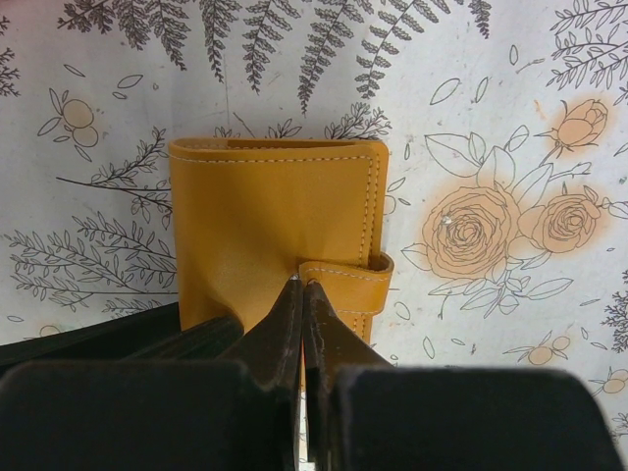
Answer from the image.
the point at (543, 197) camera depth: 17.1 cm
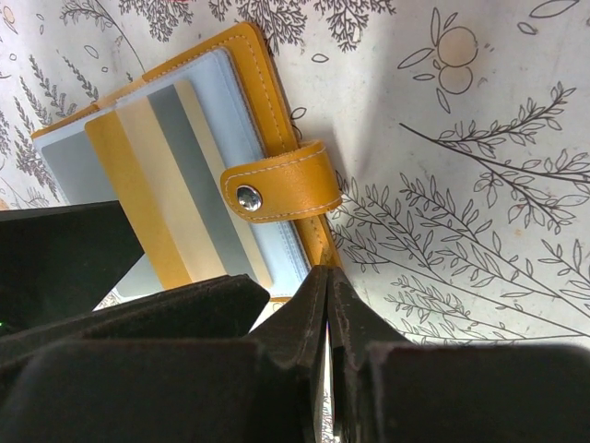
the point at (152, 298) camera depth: 10.0 cm
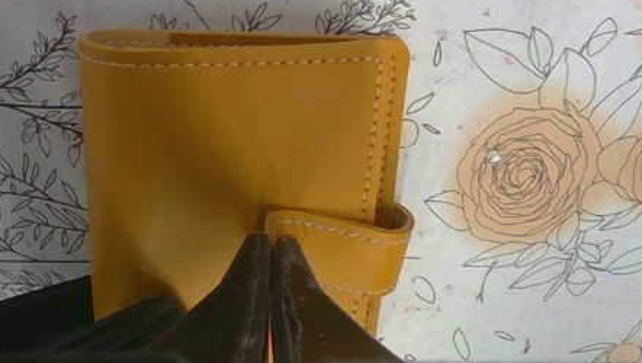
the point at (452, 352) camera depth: 19.7 cm
